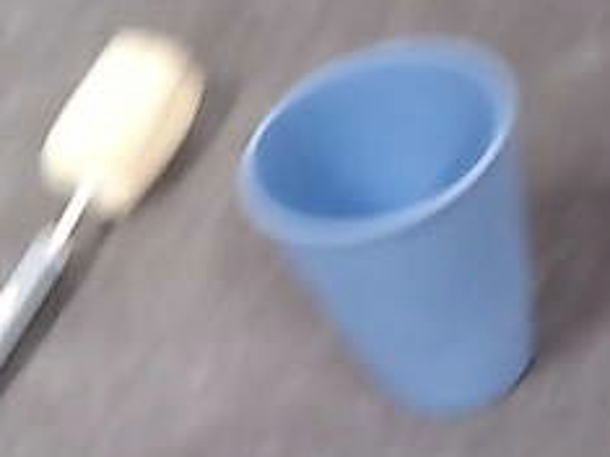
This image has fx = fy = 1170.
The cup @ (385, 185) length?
4.7 inches
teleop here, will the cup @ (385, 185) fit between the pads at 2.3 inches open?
no
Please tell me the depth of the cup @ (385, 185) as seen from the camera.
15.9 inches
